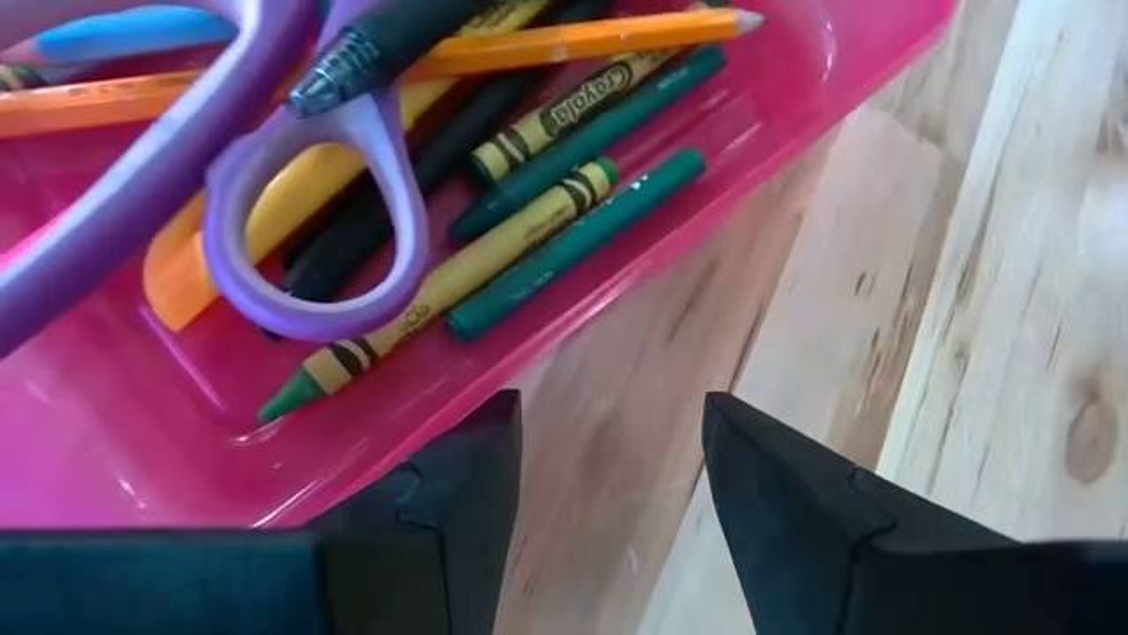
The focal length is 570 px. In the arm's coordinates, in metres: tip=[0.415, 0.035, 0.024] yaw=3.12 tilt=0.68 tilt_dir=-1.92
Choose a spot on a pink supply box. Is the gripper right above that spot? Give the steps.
Pink supply box: pixel (134, 448)
Going straight down, the gripper lands at: (591, 431)
Error right in the image ≈ -0.090 m
Error up in the image ≈ -0.006 m
Image right, in the arm's axes = (cos(yaw), sin(yaw)) = (cos(3.12), sin(3.12)) = (-1.000, 0.022)
Image up, in the arm's axes = (-sin(yaw), cos(yaw)) = (-0.022, -1.000)
Move = error right × image right + error up × image up = -0.090 × (-1.000, 0.022) + (-0.006) × (-0.022, -1.000) = (0.090, 0.004) m
Goal = tip + move = (0.415, 0.035) + (0.090, 0.004) = (0.505, 0.039) m
Length of the move = √(0.090² + 0.004²) = 0.090 m
Lined up (within 0.02 m)? 0.090 ≥ 0.02, so no
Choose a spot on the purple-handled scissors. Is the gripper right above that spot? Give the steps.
Purple-handled scissors: pixel (111, 221)
Going straight down, the gripper lands at: (591, 431)
Error right in the image ≈ -0.081 m
Error up in the image ≈ 0.022 m
Image right, in the arm's axes = (cos(yaw), sin(yaw)) = (cos(3.12), sin(3.12)) = (-1.000, 0.022)
Image up, in the arm's axes = (-sin(yaw), cos(yaw)) = (-0.022, -1.000)
Move = error right × image right + error up × image up = -0.081 × (-1.000, 0.022) + 0.022 × (-0.022, -1.000) = (0.081, -0.024) m
Goal = tip + move = (0.415, 0.035) + (0.081, -0.024) = (0.496, 0.011) m
Length of the move = √(0.081² + (-0.024)²) = 0.084 m
Lined up (within 0.02 m)? 0.084 ≥ 0.02, so no
